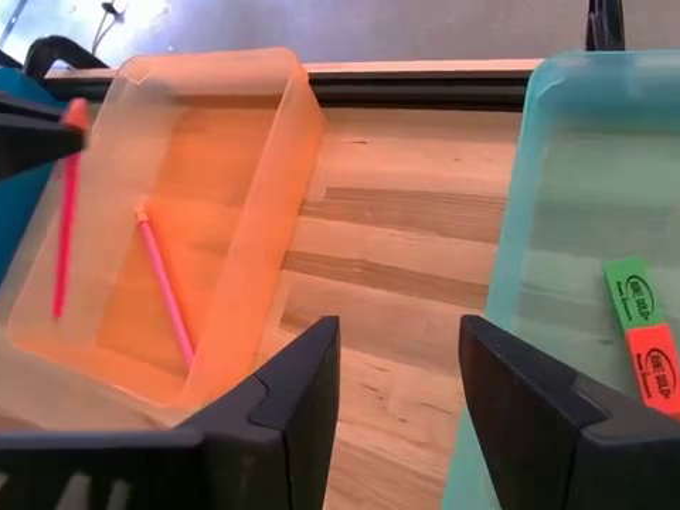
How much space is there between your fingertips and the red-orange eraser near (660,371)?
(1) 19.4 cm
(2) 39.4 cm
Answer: 1
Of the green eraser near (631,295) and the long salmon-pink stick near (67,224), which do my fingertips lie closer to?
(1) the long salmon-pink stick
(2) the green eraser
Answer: 2
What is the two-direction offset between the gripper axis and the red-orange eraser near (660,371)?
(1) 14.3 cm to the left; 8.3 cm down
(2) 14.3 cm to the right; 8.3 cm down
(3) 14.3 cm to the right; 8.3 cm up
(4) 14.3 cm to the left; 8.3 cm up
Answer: 2
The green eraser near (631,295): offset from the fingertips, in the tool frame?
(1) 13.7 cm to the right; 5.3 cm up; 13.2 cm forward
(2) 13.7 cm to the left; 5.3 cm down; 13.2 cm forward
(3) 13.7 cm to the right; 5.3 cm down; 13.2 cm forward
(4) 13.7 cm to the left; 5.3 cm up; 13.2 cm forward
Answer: 3
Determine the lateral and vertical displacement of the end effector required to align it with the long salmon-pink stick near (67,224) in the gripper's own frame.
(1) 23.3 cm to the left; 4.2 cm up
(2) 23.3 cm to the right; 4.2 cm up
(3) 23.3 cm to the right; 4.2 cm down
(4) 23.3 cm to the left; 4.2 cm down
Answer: 4
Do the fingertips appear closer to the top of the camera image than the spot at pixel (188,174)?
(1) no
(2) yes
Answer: 1
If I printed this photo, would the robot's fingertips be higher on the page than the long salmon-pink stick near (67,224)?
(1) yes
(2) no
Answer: 2
